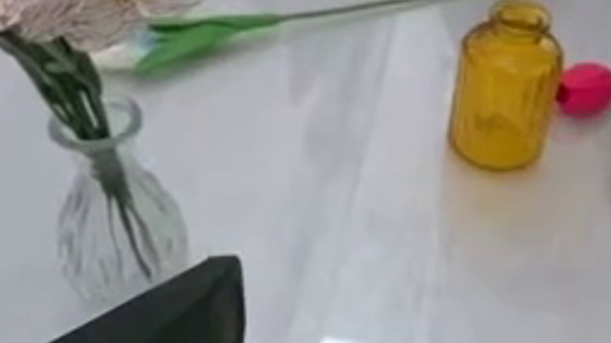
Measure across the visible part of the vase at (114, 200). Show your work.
Real span ≈ 5.1 cm
Opposite edges: (60, 221), (159, 183)
Span in pixels = √((159 - 60)² + (221 - 183)²) = 106 px
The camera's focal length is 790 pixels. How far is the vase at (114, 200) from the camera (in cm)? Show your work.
Distance from the camera = focal length · real span / span in pixels = 790 · 5.1 / 106 = 38.0 cm
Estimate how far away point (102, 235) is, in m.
0.355
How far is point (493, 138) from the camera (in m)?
0.476
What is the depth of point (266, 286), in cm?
41.2
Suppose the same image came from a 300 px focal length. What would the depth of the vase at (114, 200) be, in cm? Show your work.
Distance from the camera = focal length · real span / span in pixels = 300 · 5.1 / 106 = 14.4 cm
